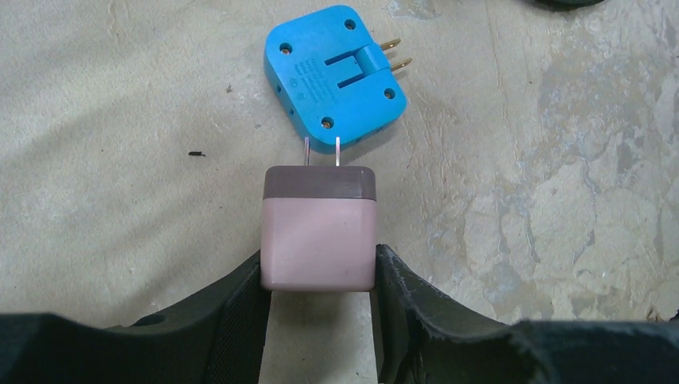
Compare the flat blue adapter with the pale block: which one is closer to the camera?
Answer:
The pale block.
Can I get the width of the pale block? In centimeters, please.
Answer:
Roughly 3.9cm.
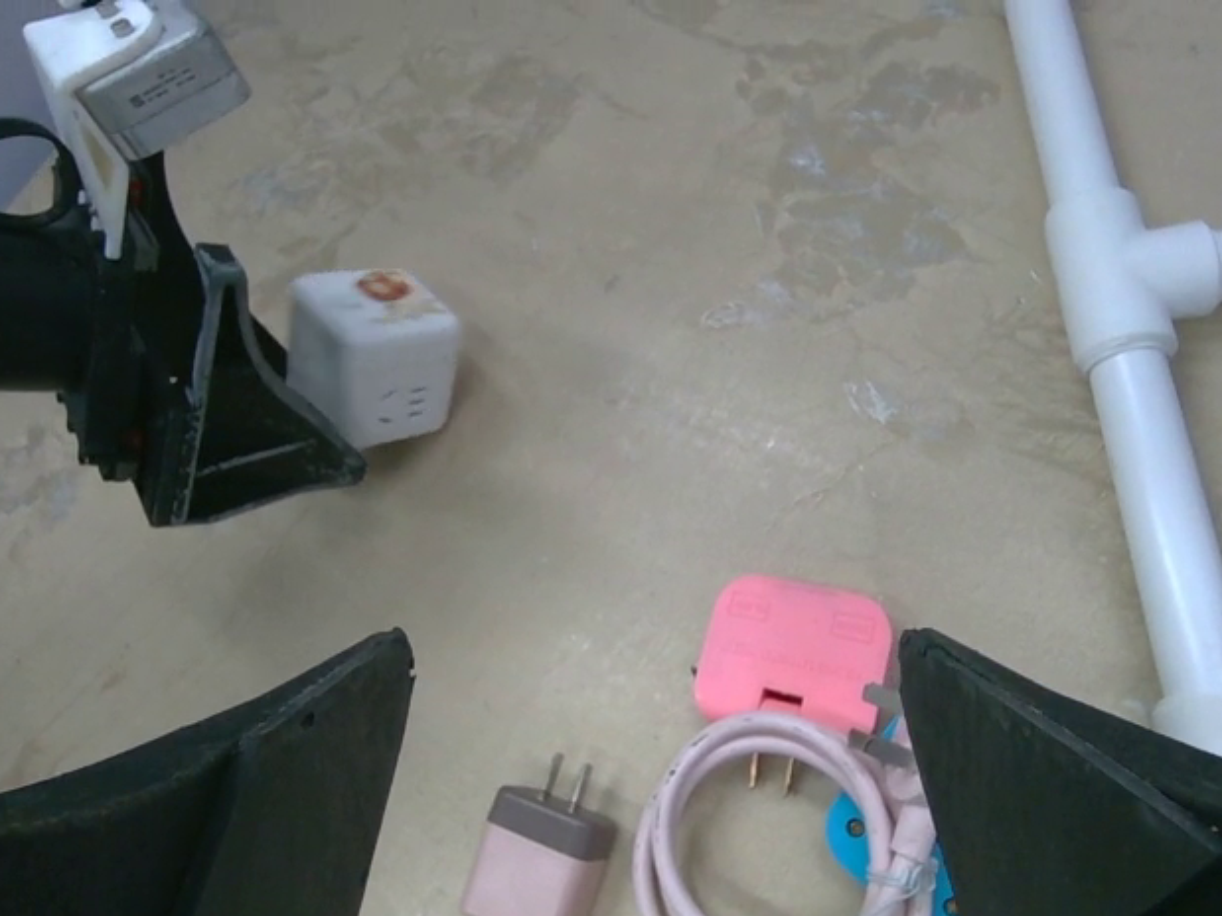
Compare the plug with the table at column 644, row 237: which one is closer to the camera?
Answer:
The plug.
Can I get the width of the socket? In centimeters, please.
Answer:
Roughly 6.7cm.
